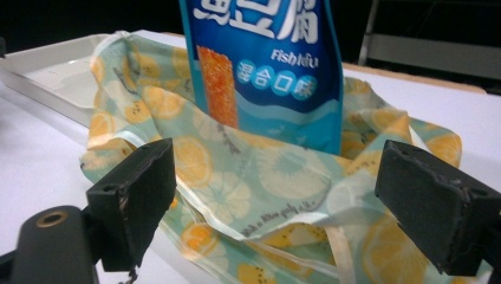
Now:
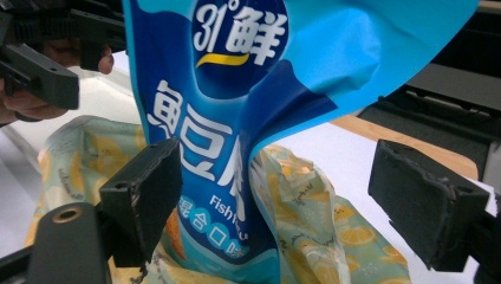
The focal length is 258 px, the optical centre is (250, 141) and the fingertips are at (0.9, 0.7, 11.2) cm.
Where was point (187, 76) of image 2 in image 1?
out of view
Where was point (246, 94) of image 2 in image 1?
out of view
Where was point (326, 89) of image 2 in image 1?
out of view
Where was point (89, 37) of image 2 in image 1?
out of view
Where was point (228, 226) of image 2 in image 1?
[293, 70]
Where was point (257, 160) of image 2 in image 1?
out of view
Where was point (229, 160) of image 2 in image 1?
[288, 12]
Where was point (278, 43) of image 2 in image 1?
out of view
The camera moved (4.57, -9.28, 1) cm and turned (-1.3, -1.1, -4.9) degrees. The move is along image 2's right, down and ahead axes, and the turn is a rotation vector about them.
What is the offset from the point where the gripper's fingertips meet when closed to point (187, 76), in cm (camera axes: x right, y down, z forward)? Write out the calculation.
In image 1: out of view, so can't triangulate
Estimated depth ≈ 15.4 cm
Right of the camera = (x - centre x) * depth / focal length = (187 - 250) * 15.4 / 258 = -3.8 cm
Down from the camera = (y - centre y) * depth / focal length = (76 - 141) * 15.4 / 258 = -3.9 cm
From the fingertips = (right, down, depth) - fingertips = (-3.8, -3.9, 15.4) - (0.9, 0.7, 11.2) = (-4.7, -4.6, 4.2) cm
Between the fingers? no
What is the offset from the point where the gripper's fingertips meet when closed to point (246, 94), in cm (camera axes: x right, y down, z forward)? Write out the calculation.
In image 1: out of view, so can't triangulate
Estimated depth ≈ 13.3 cm
Right of the camera = (x - centre x) * depth / focal length = (246 - 250) * 13.3 / 258 = -0.2 cm
Down from the camera = (y - centre y) * depth / focal length = (94 - 141) * 13.3 / 258 = -2.4 cm
From the fingertips = (right, down, depth) - fingertips = (-0.2, -2.4, 13.3) - (0.9, 0.7, 11.2) = (-1.1, -3.1, 2.1) cm
Between the fingers? no
